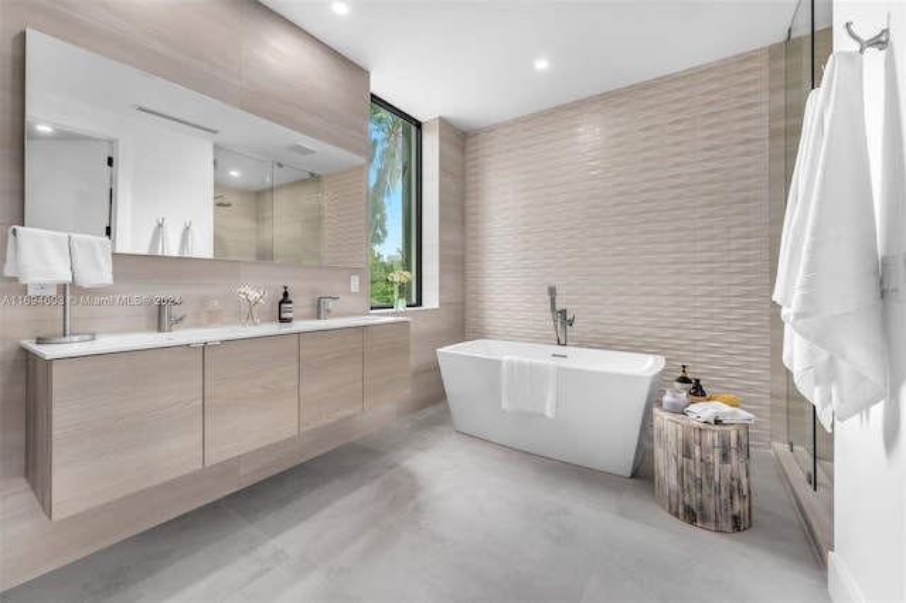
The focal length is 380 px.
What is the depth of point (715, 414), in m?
1.777
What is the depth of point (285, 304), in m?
2.246
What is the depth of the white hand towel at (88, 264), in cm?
149.3
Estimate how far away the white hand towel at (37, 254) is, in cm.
136.7
